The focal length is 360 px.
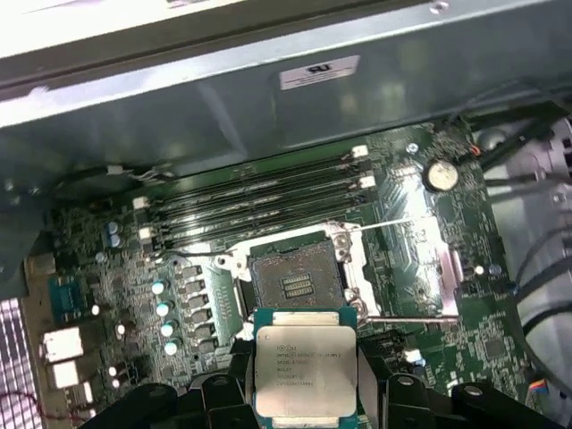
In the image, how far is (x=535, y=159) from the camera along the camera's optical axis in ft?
0.87

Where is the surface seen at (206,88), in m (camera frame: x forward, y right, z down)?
(0.128, -0.028, -0.048)

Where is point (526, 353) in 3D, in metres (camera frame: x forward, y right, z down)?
(0.233, 0.161, 0.089)

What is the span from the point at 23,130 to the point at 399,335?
223mm

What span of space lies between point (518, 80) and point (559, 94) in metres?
0.07

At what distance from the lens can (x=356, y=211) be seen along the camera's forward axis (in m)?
0.25

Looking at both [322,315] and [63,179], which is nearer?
[322,315]

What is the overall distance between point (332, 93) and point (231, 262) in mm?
133

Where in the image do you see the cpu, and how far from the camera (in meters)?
[306, 366], 0.150 meters

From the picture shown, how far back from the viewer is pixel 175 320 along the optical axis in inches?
9.64

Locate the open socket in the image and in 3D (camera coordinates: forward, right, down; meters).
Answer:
(297, 284), at (0.241, 0.009, 0.044)

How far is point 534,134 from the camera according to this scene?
0.25m

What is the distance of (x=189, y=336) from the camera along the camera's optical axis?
0.24m

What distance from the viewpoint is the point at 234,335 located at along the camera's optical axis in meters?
0.24

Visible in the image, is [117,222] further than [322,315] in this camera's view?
Yes

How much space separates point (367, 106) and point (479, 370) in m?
0.19

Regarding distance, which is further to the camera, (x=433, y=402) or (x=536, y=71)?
(x=536, y=71)

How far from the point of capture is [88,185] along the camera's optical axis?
0.710 feet

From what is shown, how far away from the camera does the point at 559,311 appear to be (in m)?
0.24
